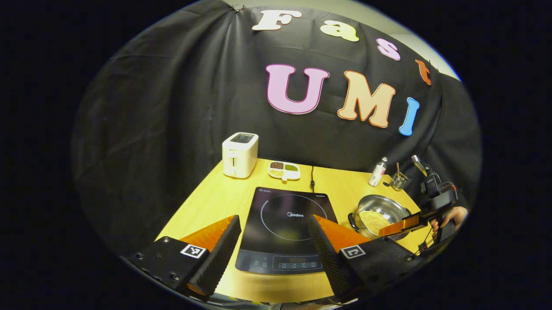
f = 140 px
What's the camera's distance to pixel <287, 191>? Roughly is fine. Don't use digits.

Forty-six centimetres.

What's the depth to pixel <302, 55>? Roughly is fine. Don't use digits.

Fifty-two centimetres.

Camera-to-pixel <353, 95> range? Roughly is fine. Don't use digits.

Fifty-five centimetres.

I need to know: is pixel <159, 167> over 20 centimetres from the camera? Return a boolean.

True

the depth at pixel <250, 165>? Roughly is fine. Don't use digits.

Fifty-eight centimetres.

